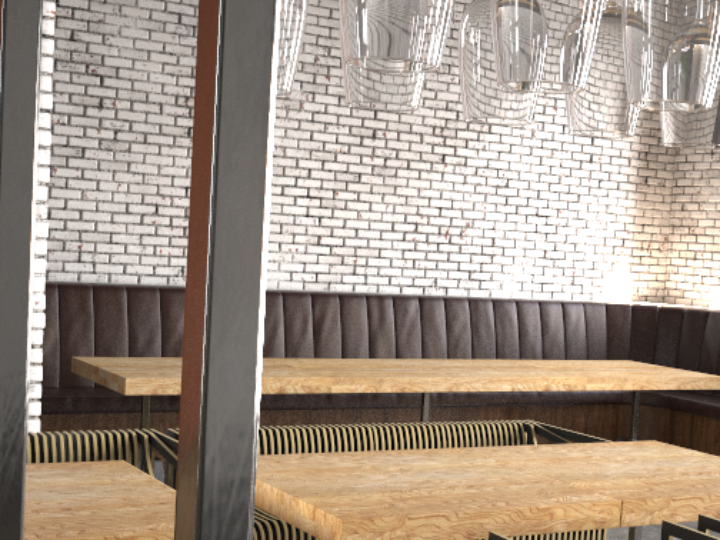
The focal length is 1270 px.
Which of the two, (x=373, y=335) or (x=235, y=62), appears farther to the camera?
(x=373, y=335)

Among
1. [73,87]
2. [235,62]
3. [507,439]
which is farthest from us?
[73,87]

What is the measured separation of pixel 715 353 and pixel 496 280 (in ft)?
5.99

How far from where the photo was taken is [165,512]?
349 centimetres

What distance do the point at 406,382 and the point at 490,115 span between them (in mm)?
5948

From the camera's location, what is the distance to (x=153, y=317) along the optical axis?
8.35m

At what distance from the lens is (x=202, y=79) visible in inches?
31.2

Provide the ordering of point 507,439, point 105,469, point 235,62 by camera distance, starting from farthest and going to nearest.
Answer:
point 507,439 → point 105,469 → point 235,62

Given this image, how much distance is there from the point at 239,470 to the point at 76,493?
3028 mm

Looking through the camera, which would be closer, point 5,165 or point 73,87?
point 5,165

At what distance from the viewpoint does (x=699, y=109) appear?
1188mm

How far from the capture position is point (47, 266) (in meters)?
8.52

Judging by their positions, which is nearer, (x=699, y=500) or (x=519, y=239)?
(x=699, y=500)

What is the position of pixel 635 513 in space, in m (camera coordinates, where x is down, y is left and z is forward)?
(0.78, -0.88, 3.99)

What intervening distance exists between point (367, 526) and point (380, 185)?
6.28 metres

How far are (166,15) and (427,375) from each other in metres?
3.20

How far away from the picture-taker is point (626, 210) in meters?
10.8

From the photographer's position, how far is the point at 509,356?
962cm

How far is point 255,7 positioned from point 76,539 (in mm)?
2591

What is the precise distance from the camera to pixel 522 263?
10290 millimetres

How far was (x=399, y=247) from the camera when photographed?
975 cm

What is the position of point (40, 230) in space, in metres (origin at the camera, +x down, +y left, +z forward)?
(-0.14, 1.21, 4.93)

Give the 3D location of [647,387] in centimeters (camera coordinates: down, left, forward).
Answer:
(77, -188, 813)
